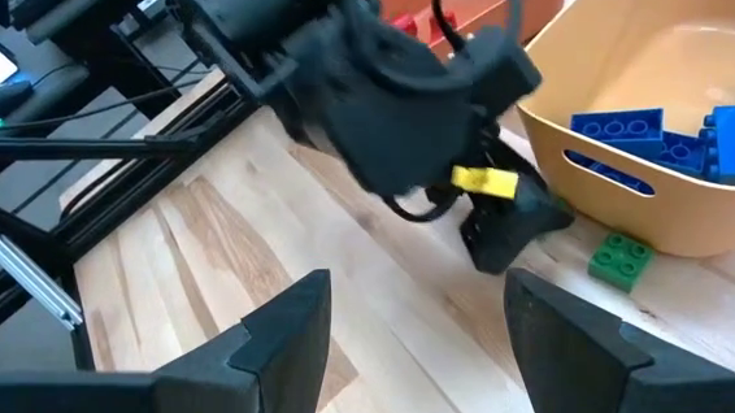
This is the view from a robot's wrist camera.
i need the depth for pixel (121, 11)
About 79.3 cm from the camera.
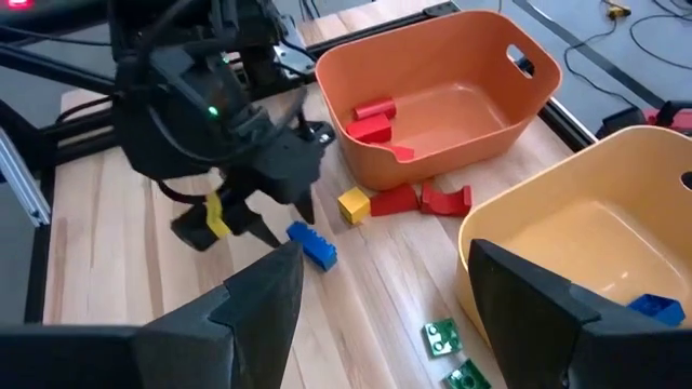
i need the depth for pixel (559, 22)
About 210.0 cm from the camera.
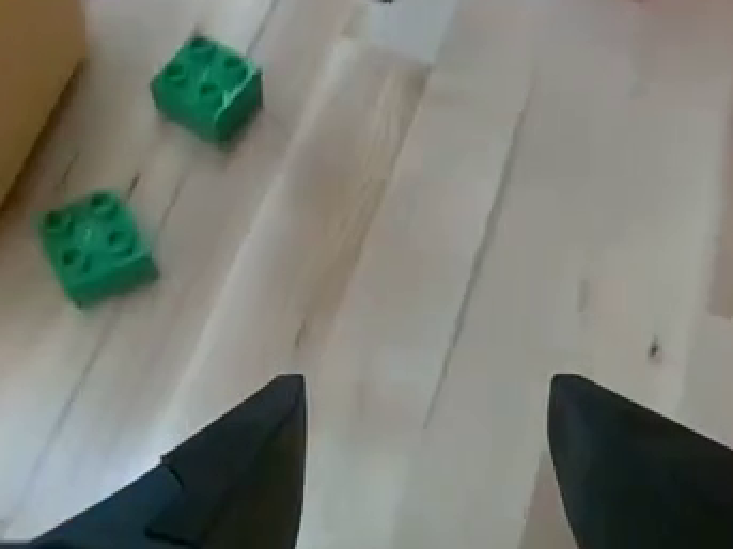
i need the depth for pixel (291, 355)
About 25.4 cm from the camera.
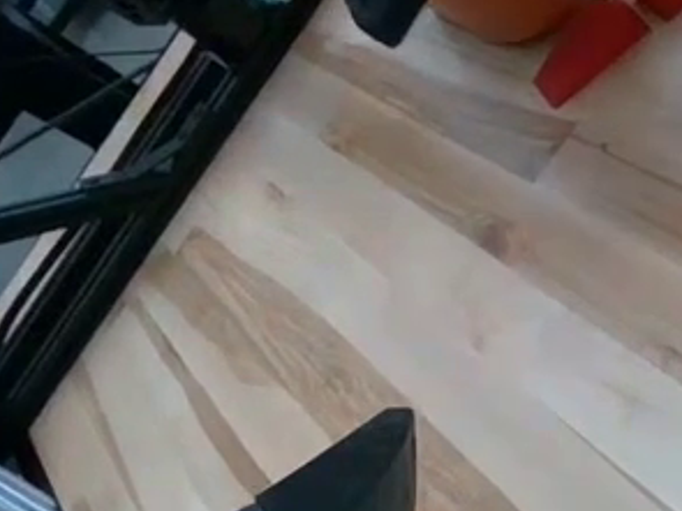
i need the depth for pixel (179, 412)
About 53.0 cm from the camera.
